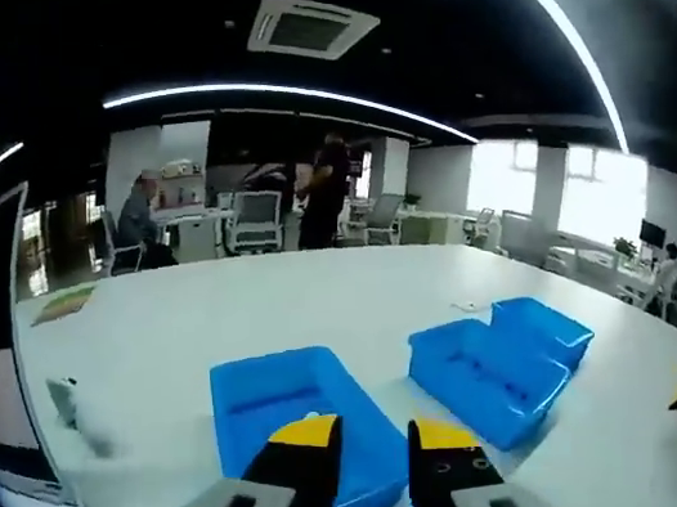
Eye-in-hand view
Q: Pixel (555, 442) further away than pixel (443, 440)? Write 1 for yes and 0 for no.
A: 1
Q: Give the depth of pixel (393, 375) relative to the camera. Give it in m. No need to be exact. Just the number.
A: 0.3
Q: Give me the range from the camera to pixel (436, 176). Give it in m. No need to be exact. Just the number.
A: 5.5
